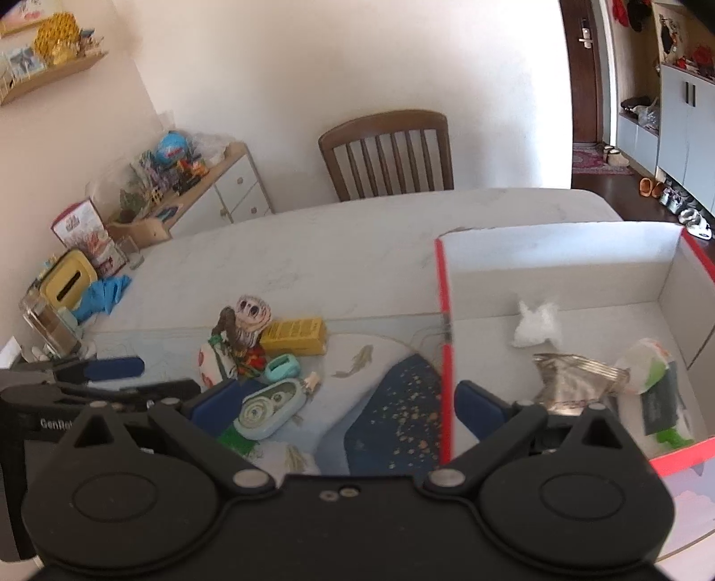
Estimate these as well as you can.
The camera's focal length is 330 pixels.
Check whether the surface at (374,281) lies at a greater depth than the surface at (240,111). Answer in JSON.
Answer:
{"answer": false}
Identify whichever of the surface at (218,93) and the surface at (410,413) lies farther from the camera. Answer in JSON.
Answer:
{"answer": "surface at (218,93)"}
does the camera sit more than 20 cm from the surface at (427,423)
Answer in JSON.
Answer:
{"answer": true}
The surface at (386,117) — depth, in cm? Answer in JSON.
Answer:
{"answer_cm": 101.1}
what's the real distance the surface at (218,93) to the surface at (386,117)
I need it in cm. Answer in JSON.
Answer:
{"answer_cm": 67.9}
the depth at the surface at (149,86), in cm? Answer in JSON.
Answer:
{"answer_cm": 100.8}
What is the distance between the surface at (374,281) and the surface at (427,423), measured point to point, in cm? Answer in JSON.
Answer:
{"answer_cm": 21.4}
